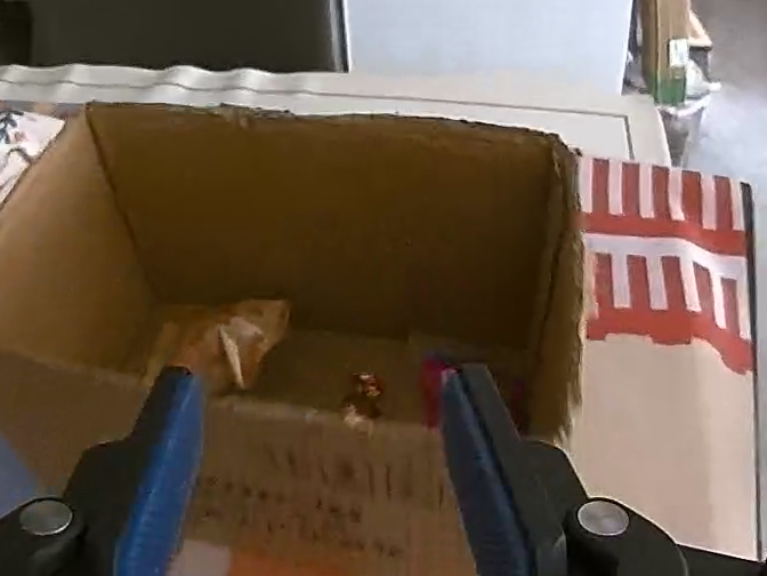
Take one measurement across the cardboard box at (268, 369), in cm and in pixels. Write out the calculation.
Actual span: about 18.8 cm
Endpoints: (248, 548), (297, 118)
Apparent span = sqrt((297 - 248)^2 + (548 - 118)^2) = 433 px
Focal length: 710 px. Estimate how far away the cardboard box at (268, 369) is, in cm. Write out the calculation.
Depth = focal length * actual span / apparent span = 710 * 18.8 / 433 = 30.8 cm
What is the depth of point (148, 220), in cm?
36.8
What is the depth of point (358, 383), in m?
0.36
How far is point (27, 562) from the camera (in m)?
0.07
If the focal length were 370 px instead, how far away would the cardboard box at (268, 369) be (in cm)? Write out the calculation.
Depth = focal length * actual span / apparent span = 370 * 18.8 / 433 = 16.1 cm
